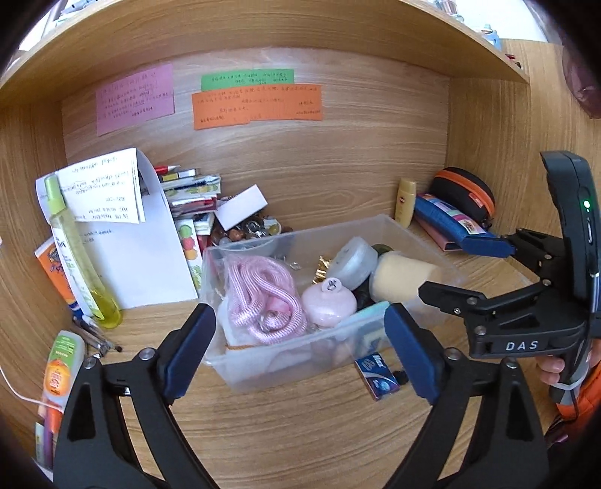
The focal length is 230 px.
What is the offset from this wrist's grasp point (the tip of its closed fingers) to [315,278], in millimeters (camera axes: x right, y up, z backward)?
(21, -12, -175)

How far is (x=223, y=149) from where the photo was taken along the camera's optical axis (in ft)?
1.078

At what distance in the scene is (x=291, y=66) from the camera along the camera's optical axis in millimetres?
286

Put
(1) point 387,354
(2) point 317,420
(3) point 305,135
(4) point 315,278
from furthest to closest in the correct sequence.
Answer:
1. (3) point 305,135
2. (4) point 315,278
3. (1) point 387,354
4. (2) point 317,420

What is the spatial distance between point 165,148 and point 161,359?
1.116 ft

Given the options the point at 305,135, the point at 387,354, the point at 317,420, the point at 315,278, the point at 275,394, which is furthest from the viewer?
the point at 305,135

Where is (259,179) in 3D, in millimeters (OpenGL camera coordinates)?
(-67, 105, -370)

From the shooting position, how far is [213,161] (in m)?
0.333

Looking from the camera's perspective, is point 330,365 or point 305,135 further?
point 305,135

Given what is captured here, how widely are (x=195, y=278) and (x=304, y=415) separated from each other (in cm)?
21.7

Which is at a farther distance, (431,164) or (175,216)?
(431,164)

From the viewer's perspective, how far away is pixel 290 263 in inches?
12.40

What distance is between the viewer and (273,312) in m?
0.193

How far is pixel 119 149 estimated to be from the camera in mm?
265

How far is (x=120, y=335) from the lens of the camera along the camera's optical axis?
8.63 inches

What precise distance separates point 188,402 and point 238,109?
384mm

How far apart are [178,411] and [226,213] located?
253mm

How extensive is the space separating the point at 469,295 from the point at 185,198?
0.941ft

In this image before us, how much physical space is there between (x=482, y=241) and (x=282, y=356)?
0.206 m

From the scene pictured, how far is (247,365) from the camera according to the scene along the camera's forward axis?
154 mm

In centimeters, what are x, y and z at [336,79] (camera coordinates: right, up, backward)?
(6.0, 27.5, -31.4)

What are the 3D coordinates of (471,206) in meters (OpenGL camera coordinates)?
(0.317, 0.067, -0.339)

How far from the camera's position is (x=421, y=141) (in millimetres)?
413

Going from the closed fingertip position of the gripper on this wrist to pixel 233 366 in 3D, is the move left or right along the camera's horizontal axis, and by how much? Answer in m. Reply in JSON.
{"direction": "left", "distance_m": 0.050}

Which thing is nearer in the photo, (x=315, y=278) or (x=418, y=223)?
(x=315, y=278)

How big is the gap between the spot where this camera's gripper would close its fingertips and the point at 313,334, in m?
0.042

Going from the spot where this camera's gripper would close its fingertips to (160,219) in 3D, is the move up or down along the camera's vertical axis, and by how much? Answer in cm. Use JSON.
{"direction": "up", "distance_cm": 6.1}
